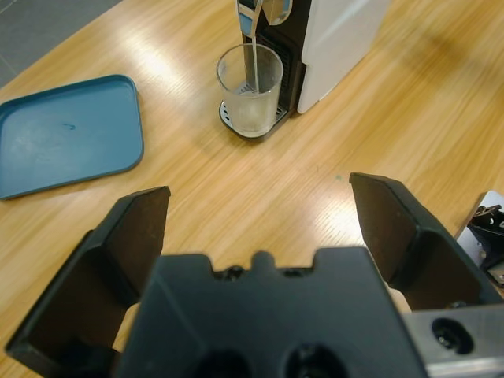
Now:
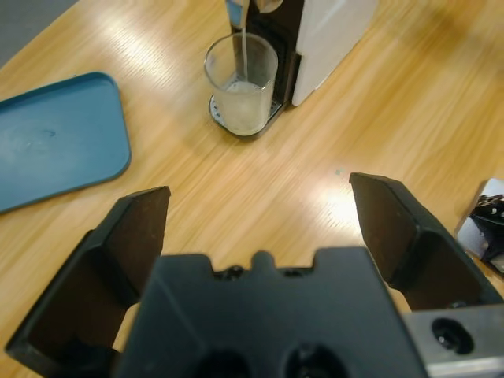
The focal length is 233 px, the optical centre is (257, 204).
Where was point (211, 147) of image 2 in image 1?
[219, 148]
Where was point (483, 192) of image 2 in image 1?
[481, 203]
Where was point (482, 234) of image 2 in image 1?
[479, 244]
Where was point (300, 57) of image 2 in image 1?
[305, 66]
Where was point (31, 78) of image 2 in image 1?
[56, 77]
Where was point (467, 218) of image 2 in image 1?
[465, 228]
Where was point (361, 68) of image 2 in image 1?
[363, 83]
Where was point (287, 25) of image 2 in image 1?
[294, 35]
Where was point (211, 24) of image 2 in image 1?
[226, 38]
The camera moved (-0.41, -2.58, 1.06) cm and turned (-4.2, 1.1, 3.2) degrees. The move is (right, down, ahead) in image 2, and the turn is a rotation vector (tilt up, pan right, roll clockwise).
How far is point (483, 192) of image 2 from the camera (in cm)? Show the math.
Match in image 1: (481, 203)
Lens distortion: small
With the camera's turn undone = (481, 203) rotated by (4.2, -1.1, -3.2) degrees = (473, 174)
Shift in y = 174 - 192 = -18 px
Pixels from centre = 174 - 204 = -30 px
Depth = (focal length * move down - pixels from centre * move ahead) / shift = (233 * (-2.58) - (-30) * 1.06) / (-18) = (-601.14 - (-31.8)) / (-18) = -569.34 / (-18) = 31.6 cm
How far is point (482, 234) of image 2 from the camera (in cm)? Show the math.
Match in image 1: (479, 244)
Lens distortion: small
With the camera's turn undone = (479, 244) rotated by (4.2, -1.1, -3.2) degrees = (470, 214)
Shift in y = 214 - 234 = -20 px
Pixels from centre = 214 - 204 = 10 px
Depth = (focal length * move down - pixels from centre * move ahead) / shift = (233 * (-2.58) - 10 * 1.06) / (-20) = (-601.14 - 10.6) / (-20) = -611.74 / (-20) = 30.6 cm
